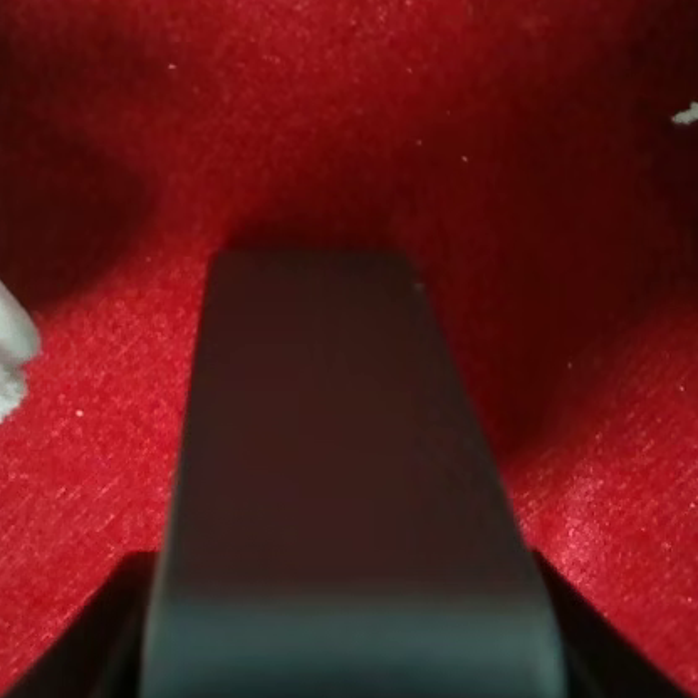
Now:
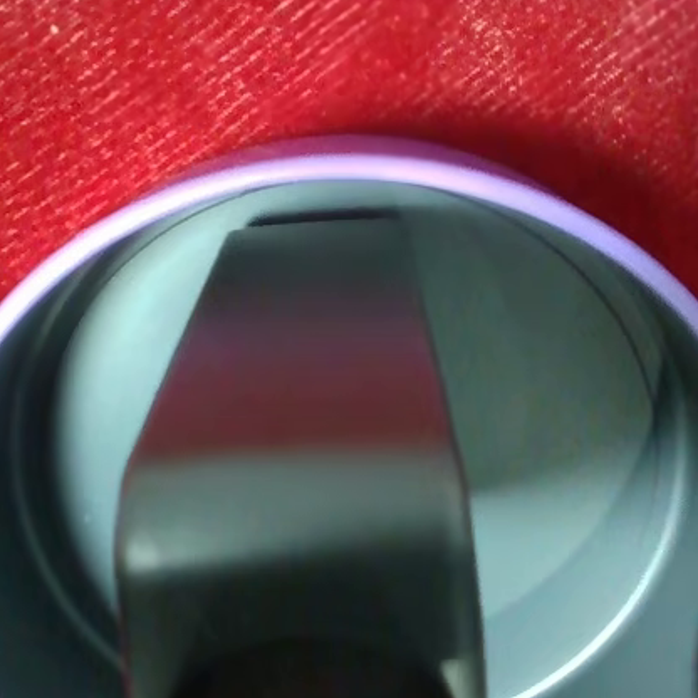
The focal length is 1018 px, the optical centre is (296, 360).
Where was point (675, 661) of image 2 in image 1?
out of view
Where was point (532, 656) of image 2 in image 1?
out of view
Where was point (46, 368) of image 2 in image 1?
out of view
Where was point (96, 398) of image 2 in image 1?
out of view
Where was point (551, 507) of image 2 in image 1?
out of view
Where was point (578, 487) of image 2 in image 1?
out of view
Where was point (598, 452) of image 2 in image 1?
out of view
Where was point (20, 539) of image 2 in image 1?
out of view
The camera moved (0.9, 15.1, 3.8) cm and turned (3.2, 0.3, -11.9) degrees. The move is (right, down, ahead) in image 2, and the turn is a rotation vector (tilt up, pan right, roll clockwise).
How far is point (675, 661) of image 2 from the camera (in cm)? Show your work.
In image 1: out of view, so can't triangulate
Estimated depth ≈ 19.5 cm
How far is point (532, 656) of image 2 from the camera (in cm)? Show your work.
In image 1: out of view, so can't triangulate
Estimated depth ≈ 22.2 cm
